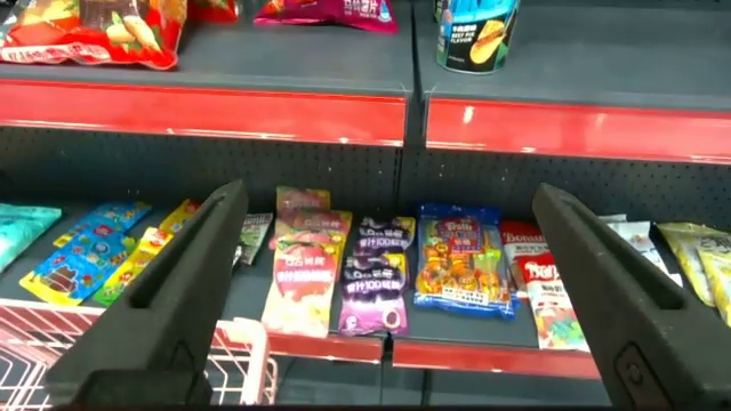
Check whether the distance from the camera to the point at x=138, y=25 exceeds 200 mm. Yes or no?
Yes

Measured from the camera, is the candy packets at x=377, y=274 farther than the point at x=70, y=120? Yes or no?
Yes

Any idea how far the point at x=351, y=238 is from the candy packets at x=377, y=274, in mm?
104 mm

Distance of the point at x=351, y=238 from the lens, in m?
0.725 m

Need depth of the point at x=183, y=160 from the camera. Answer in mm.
729 mm

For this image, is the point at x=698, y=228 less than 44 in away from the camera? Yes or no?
Yes

